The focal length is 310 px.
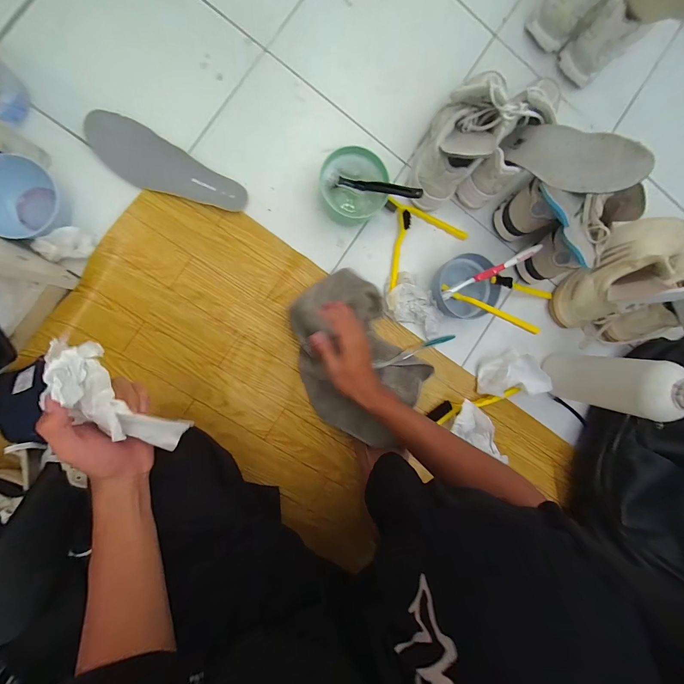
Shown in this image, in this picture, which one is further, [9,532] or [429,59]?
[429,59]

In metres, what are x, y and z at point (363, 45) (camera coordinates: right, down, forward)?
(0.038, -0.520, 0.543)

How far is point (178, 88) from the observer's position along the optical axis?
49.6 cm

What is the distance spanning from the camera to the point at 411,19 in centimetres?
53.3

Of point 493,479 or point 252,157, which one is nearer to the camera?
point 493,479

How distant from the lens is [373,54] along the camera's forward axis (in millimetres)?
549

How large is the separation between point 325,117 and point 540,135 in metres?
0.343

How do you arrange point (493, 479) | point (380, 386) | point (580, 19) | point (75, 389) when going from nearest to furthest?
1. point (75, 389)
2. point (493, 479)
3. point (380, 386)
4. point (580, 19)

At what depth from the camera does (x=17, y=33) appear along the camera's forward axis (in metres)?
0.457

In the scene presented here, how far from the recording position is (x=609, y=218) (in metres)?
0.535

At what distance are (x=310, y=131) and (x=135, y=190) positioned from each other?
30.0 cm

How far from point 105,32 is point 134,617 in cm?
78.1

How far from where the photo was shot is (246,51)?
1.668ft

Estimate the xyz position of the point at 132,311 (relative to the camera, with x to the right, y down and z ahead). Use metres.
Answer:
(-0.333, -0.049, 0.492)

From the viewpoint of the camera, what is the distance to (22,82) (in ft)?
1.496

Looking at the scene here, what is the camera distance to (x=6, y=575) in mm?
361

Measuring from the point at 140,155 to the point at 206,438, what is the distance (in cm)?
44.7

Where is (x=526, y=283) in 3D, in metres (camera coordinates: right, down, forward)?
(0.348, -0.111, 0.585)

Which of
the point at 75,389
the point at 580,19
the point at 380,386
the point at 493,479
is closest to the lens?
the point at 75,389

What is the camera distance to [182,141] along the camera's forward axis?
0.489 meters

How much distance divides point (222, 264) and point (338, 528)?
1.616 feet

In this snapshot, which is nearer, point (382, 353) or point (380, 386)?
point (380, 386)

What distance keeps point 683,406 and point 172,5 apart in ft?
3.108
